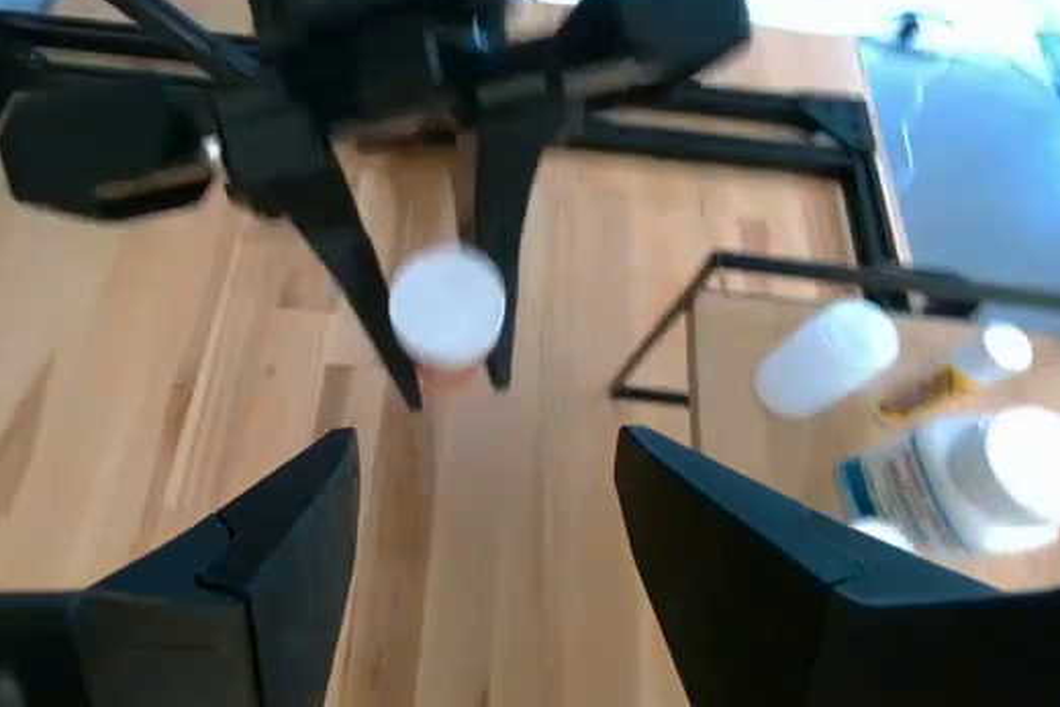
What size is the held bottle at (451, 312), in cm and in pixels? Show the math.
True size ≈ 3.0 cm
Endpoints: (421, 252), (477, 364)
Size in pixels = √((477 − 421)² + (364 − 252)²) = 125 px
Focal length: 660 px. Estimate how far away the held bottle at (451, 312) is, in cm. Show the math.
Depth = focal length × true size ÷ size in pixels = 660 × 3.0 ÷ 125 = 15.8 cm
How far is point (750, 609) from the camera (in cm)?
7.0
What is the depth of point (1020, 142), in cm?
172.6
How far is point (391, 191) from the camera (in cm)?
53.8
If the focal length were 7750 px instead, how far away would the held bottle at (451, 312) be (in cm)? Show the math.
Depth = focal length × true size ÷ size in pixels = 7750 × 3.0 ÷ 125 = 186.0 cm
